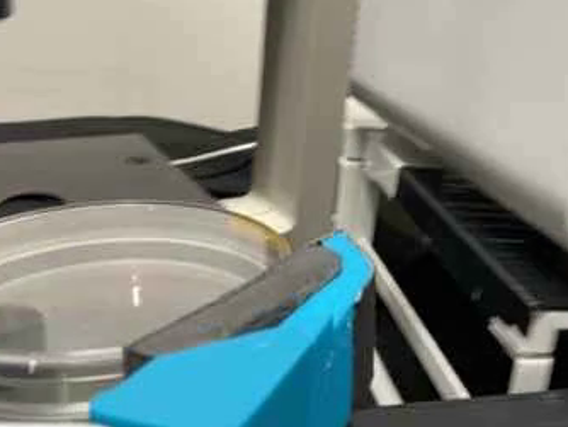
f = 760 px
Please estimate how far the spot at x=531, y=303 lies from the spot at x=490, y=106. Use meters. approx. 0.097 m
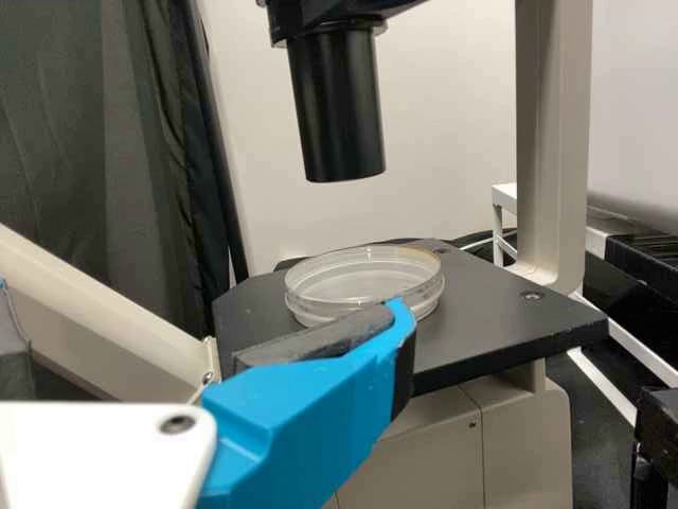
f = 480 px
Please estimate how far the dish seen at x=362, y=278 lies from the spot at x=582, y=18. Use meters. approx. 0.187 m
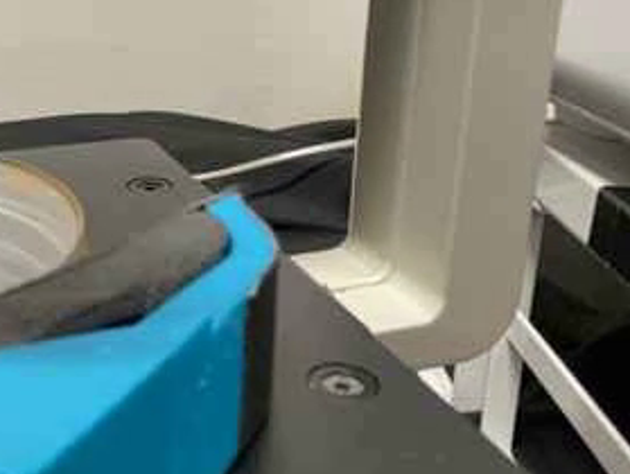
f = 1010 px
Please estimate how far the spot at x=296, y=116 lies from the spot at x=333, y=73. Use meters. approx. 0.056 m
